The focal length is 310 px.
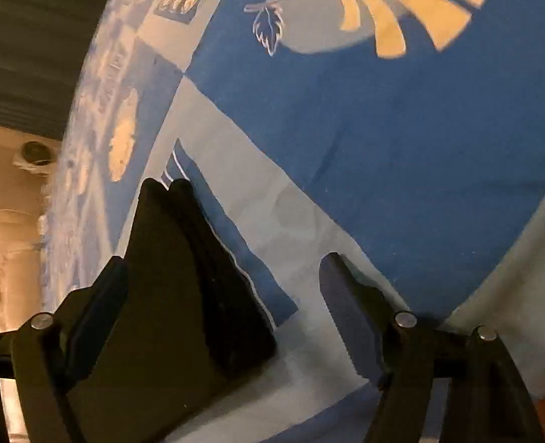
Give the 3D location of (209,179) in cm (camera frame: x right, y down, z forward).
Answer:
(-3.9, -2.6, 18.8)

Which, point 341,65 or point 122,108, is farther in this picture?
point 122,108

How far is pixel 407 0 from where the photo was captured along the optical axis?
93 millimetres

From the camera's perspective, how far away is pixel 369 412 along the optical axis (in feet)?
0.321

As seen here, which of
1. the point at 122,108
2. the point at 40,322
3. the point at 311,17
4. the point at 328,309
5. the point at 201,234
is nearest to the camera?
the point at 40,322

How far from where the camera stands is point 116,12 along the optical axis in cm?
71.5

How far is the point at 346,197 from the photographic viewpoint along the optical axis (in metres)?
0.117

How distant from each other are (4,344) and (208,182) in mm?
150

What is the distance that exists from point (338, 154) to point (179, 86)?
0.181 m

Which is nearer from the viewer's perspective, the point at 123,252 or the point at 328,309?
the point at 328,309

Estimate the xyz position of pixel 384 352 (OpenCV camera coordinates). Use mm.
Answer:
(30, 35, 73)

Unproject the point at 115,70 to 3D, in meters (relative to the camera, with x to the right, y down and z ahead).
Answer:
(-0.302, -0.291, 0.494)

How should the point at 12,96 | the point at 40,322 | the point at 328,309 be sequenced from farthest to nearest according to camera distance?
the point at 12,96
the point at 328,309
the point at 40,322

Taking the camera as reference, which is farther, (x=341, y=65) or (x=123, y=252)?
(x=123, y=252)

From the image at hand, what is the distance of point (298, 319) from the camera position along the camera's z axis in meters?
0.130

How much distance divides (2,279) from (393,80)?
210.2cm

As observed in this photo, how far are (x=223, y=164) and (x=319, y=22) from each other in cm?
9.7

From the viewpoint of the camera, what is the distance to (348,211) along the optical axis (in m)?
0.116

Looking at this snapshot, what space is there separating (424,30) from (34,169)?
310.6 cm

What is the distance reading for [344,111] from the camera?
11.9 centimetres

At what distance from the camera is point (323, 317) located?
0.397ft

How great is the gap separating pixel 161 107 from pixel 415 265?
10.23 inches

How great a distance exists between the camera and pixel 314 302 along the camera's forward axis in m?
0.126
